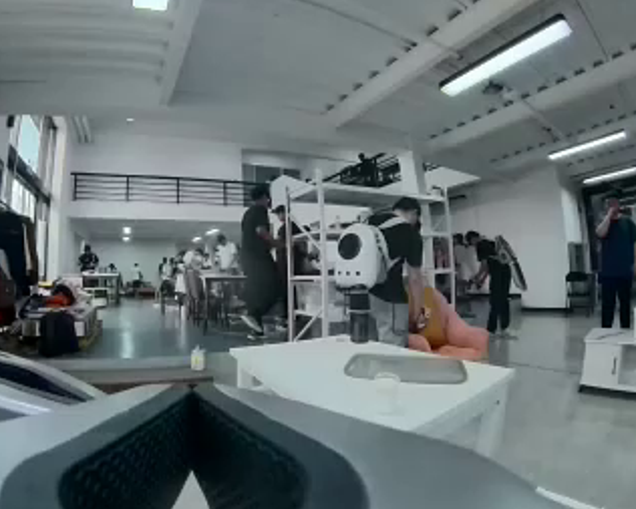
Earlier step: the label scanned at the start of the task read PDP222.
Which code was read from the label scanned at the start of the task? PDP222
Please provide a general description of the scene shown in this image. The image shows a spacious, bright indoor hall with white walls, ceiling lights and a railed upper level, where many people are standing or working. A white table stands in the foreground, with a white shelving rack and a person wearing a white backpack behind it. Dark gripper jaws are visible at the bottom edge of the view.
Point (359, 43) or point (335, 377): which one is nearer the camera? Point (335, 377)
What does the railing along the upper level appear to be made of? The railing appears to be made of dark metal.
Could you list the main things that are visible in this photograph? Visible are a white table, a shallow grey tray, a white shelving rack, a white backpack, several people, ceiling lights and a dark railing.
depth from camera for the point seen at (385, 391)
No need to be exact. Around 69 centimetres
